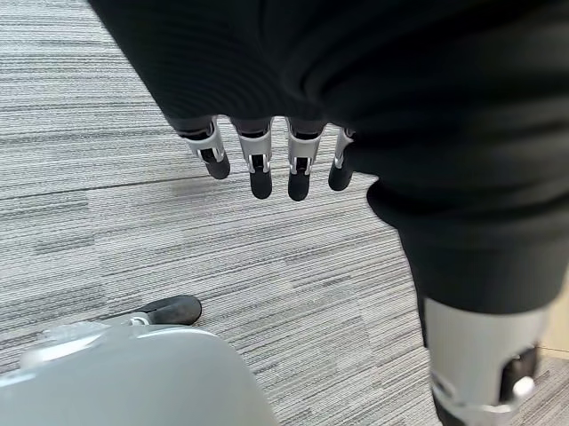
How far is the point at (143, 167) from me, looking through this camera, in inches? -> 20.8 inches
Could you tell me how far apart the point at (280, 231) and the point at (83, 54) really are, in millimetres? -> 502 millimetres
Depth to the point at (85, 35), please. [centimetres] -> 52.4 centimetres
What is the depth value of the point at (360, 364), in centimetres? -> 65.3 centimetres
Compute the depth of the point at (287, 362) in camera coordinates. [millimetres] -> 590 millimetres
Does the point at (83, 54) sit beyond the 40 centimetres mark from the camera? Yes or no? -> yes
